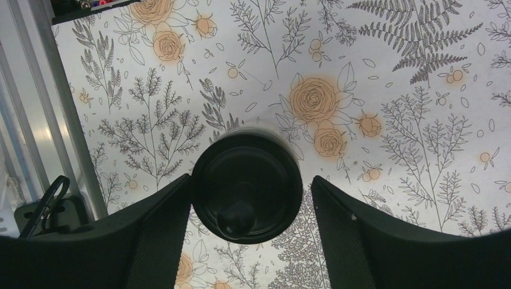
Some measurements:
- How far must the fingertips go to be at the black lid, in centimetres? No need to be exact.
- About 2 centimetres.
